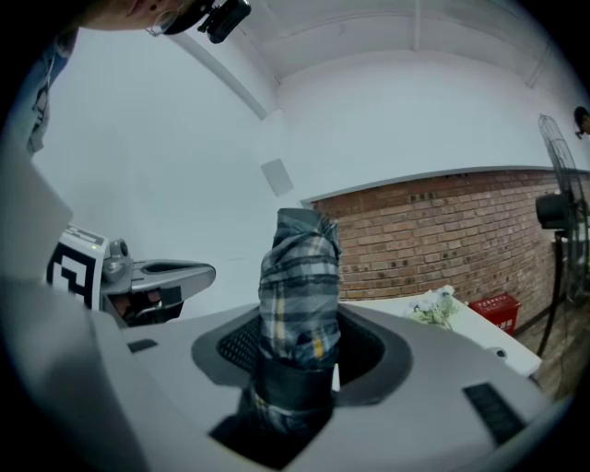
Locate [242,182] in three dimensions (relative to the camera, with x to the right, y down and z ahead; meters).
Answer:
(-0.292, -0.282, 0.687)

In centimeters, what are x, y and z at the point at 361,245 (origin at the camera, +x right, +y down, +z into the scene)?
(43.5, 7.2, 89.6)

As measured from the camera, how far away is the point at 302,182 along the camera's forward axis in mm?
942

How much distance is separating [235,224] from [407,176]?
100.1 centimetres

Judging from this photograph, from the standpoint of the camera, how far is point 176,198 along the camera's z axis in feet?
1.221

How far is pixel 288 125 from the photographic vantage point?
3.264 feet

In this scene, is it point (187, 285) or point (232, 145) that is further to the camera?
point (232, 145)

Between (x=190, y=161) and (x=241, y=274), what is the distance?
515 mm

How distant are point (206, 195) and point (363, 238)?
0.923m

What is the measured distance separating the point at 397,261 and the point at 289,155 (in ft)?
3.415

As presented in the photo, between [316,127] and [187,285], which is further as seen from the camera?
[316,127]

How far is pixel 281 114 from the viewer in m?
0.904

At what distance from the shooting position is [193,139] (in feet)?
1.399

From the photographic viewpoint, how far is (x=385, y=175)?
0.720 meters

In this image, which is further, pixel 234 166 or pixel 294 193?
pixel 294 193

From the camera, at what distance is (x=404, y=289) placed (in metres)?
0.749

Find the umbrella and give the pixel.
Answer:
(297, 277)

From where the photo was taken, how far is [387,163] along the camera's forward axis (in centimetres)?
71.5
